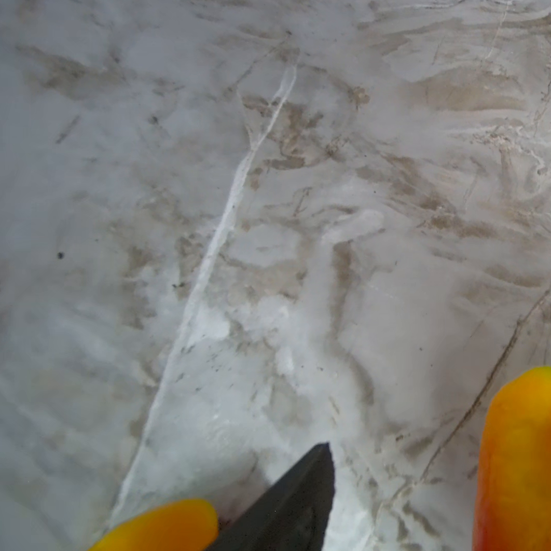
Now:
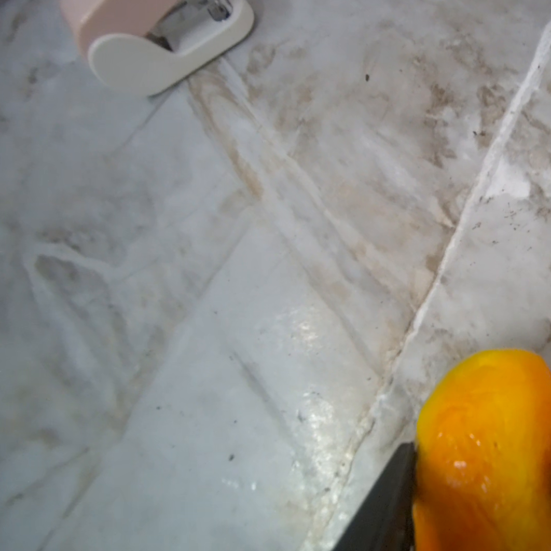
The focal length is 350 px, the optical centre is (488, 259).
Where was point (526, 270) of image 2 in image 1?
[229, 408]
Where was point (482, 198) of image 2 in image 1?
[184, 349]
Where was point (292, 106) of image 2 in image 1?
out of view
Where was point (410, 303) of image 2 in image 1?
[115, 476]
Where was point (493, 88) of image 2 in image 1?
[191, 237]
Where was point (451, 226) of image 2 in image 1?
[154, 386]
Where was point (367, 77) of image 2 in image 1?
[61, 255]
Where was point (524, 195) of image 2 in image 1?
[224, 335]
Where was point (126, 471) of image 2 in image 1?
out of view
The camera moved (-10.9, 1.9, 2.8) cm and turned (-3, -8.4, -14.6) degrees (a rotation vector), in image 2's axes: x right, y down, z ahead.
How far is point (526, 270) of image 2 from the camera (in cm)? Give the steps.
In image 1: (229, 408)
Lens distortion: small, but non-square pixels can throw off triangulation
Depth ≈ 13.2 cm
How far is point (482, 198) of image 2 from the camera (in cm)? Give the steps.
In image 1: (184, 349)
Lens distortion: small
With the camera's turn undone = (184, 349) rotated by (3, 8.4, 14.6) degrees = (257, 257)
Disparity in x = 257 - 482 = -225 px
Pixels from centre = 257 - 488 = -231 px
Depth = (focal length * move right - pixels from centre * move ahead) / disparity = (350 * (-10.9) - (-231) * 2.8) / (-225) = (-3815 - (-646.8)) / (-225) = -3168.2 / (-225) = 14.1 cm
